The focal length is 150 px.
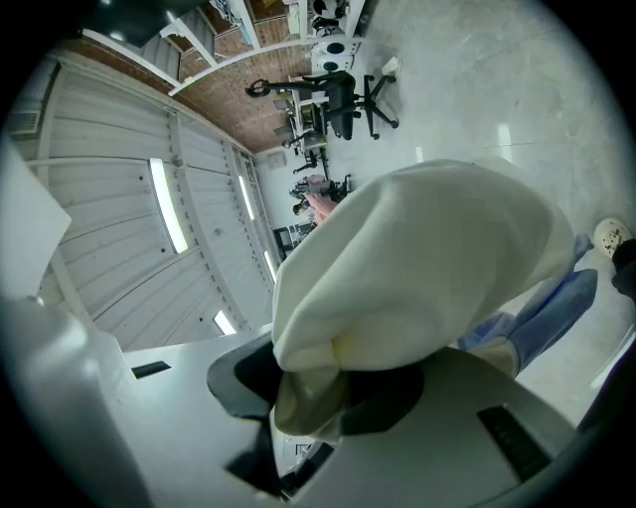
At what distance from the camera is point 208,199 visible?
2.646 m

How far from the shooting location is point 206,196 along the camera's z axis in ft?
8.473

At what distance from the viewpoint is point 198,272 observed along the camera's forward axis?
2099mm

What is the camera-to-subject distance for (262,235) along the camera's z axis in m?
5.044

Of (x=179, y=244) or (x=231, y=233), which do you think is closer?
(x=179, y=244)

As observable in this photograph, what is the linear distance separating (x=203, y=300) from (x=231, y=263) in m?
1.190

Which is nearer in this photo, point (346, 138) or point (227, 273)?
point (346, 138)

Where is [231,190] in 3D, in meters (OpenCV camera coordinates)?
(-2.363, -1.652, 3.621)

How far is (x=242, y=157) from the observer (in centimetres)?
417.5

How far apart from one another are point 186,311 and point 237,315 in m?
1.215

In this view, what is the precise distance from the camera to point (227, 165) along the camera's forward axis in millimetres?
3531

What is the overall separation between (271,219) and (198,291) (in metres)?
3.947

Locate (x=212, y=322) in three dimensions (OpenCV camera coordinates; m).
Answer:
(-1.786, 1.224, 2.100)

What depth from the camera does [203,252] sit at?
7.443ft

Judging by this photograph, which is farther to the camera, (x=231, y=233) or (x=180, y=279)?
(x=231, y=233)

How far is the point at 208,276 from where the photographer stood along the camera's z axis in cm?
231.8

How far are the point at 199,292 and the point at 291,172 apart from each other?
15.191ft

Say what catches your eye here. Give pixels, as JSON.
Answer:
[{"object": "cloth", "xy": [417, 269]}]
